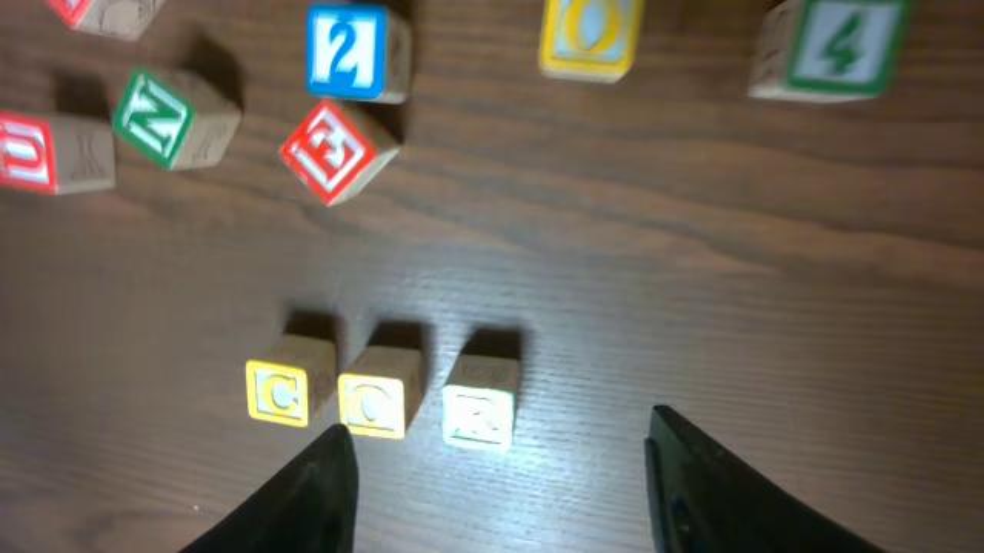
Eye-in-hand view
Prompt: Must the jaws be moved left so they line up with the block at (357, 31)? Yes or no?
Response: yes

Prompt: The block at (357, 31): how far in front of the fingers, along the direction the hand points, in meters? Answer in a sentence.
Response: The fingertips would draw level with the block at (357, 31) after a forward move of 0.123 meters.

